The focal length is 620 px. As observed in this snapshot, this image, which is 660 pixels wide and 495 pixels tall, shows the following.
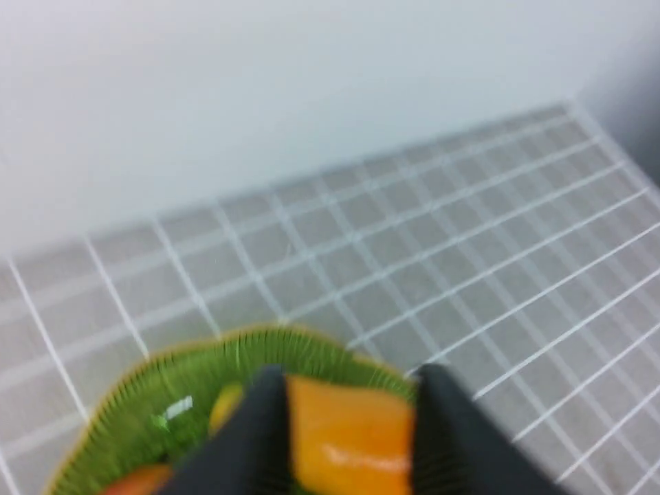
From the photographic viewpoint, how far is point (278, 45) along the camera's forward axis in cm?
41.9

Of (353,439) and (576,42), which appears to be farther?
(576,42)

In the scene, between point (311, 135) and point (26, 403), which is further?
point (311, 135)

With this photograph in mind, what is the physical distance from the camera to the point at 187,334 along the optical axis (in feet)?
1.47

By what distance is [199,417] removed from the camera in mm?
391

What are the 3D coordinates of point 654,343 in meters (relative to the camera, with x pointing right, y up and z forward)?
(0.307, -0.091, 0.583)

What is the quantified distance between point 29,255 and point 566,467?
0.43m

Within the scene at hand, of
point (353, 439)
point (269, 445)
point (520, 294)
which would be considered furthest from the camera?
point (520, 294)

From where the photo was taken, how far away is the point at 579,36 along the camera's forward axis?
0.65 m

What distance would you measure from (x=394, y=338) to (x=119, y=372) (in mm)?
212

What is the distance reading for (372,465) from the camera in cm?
37.2

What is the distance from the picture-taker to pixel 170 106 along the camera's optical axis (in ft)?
1.36

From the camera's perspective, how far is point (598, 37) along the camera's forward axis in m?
0.68

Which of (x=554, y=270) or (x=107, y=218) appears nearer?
(x=107, y=218)

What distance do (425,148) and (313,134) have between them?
0.18m

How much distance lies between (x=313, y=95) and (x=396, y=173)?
168 millimetres

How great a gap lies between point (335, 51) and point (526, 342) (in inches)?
11.56

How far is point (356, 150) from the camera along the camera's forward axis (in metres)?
0.59

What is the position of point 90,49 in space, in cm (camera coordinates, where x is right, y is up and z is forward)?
(-13.0, 10.7, 34.3)

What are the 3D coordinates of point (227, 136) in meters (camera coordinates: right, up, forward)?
(-0.077, 0.083, 0.470)

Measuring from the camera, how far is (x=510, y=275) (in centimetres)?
58.6

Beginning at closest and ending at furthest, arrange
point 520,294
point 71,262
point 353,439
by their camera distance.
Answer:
1. point 353,439
2. point 71,262
3. point 520,294

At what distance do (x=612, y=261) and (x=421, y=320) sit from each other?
251mm
